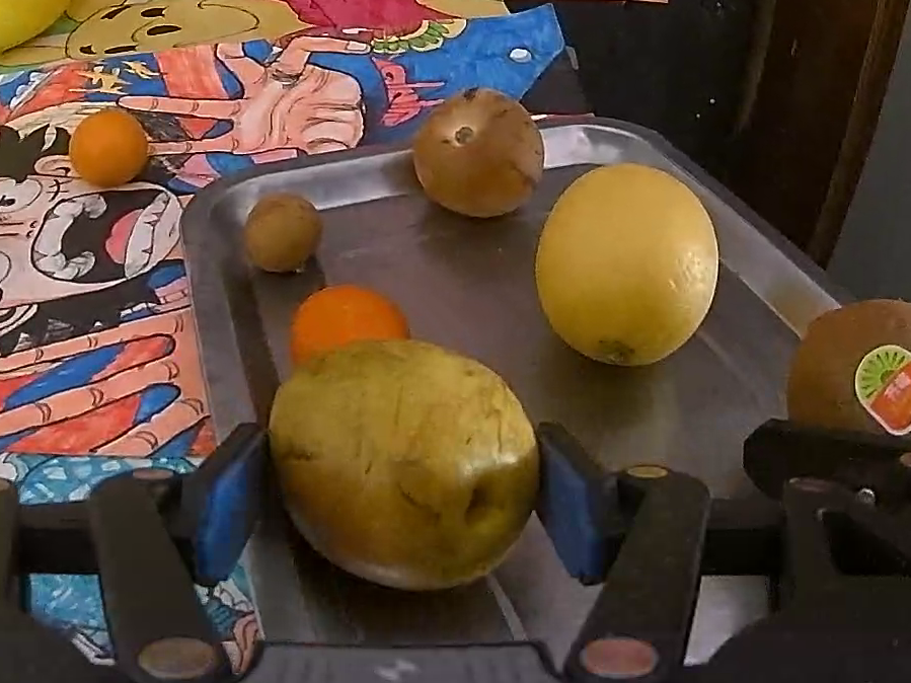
<question>After swapping the yellow-green pear with the lemon, is the lemon on the right or left side of the yellow-green pear, as seen by the camera? Answer in JSON.</question>
<answer>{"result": "left"}</answer>
<question>Assuming grippers parked at each side edge of the image and the closer one picks things up, will the right gripper pick up the lemon? Answer in JSON.</question>
<answer>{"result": "yes"}</answer>
<question>If the camera had to face the metal tray at pixel (748,264) squarely, which way would it rotate, right or left? Answer in JSON.</question>
<answer>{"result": "right"}</answer>
<question>After mirroring the image top-to-bottom, is the metal tray at pixel (748,264) on the left or right side? Answer in JSON.</question>
<answer>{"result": "right"}</answer>
<question>Does the yellow-green pear fall short of being as close to the camera as the lemon? Answer in JSON.</question>
<answer>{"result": "no"}</answer>
<question>Assuming they are the same real size, which would fill more of this camera's frame, the yellow-green pear or the lemon? Answer in JSON.</question>
<answer>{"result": "the yellow-green pear"}</answer>
